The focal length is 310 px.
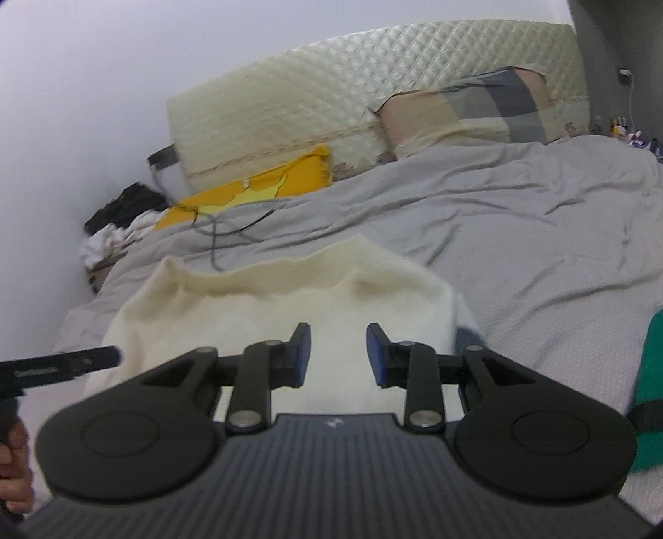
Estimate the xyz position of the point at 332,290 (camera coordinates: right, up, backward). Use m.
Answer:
(-0.006, -0.040, -0.389)

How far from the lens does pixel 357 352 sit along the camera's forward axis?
302 millimetres

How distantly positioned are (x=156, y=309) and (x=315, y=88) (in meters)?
0.965

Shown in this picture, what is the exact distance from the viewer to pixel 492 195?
1.943ft

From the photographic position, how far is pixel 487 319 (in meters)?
0.320

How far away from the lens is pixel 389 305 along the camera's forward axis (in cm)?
34.1

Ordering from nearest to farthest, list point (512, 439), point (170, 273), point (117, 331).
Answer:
1. point (512, 439)
2. point (117, 331)
3. point (170, 273)

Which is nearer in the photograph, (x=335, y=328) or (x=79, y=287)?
(x=335, y=328)

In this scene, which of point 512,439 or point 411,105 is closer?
point 512,439

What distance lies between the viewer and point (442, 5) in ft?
2.900

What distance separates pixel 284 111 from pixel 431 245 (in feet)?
2.789

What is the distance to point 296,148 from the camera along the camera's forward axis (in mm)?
1114

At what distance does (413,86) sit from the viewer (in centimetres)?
97.8

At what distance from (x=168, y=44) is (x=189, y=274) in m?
1.262

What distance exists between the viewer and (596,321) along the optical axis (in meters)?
0.250

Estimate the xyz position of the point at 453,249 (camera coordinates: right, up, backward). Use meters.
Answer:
(0.188, 0.015, -0.475)

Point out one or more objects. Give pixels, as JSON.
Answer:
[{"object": "dark blue strip", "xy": [468, 336]}]

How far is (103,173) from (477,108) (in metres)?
1.708
